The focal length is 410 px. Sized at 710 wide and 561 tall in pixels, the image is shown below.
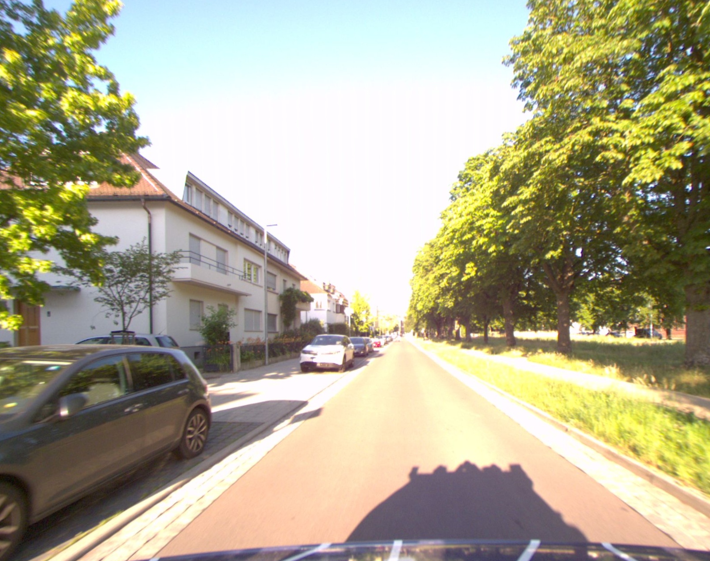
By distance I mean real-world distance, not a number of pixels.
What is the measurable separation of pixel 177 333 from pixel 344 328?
3310 cm

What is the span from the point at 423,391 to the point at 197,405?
8.07 meters

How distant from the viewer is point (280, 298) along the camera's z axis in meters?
33.3

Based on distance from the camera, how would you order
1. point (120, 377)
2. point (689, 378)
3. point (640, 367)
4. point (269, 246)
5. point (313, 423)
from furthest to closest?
point (269, 246)
point (640, 367)
point (689, 378)
point (313, 423)
point (120, 377)

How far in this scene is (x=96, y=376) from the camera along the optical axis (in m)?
4.03

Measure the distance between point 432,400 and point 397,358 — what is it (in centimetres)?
1655

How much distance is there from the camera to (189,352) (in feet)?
62.9

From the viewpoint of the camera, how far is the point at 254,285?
27391mm

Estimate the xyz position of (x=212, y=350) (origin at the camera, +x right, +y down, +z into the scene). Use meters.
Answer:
(-6.10, 3.10, 18.13)

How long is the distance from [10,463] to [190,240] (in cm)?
1838

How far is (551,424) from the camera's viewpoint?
256 inches

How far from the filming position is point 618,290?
70.3ft

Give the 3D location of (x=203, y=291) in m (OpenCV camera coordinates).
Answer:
(-7.27, 0.67, 20.87)

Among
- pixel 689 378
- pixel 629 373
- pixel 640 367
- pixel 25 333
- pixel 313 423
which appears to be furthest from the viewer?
pixel 25 333

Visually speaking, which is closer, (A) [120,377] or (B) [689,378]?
(A) [120,377]

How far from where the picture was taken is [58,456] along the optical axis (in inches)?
128

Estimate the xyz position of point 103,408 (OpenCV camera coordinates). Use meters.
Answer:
(-2.43, 1.27, 4.10)

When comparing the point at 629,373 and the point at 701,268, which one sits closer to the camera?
the point at 701,268

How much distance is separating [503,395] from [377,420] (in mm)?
4391

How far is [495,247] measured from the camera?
57.3ft

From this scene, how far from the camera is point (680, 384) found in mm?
9164

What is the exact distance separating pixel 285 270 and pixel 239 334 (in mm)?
11762
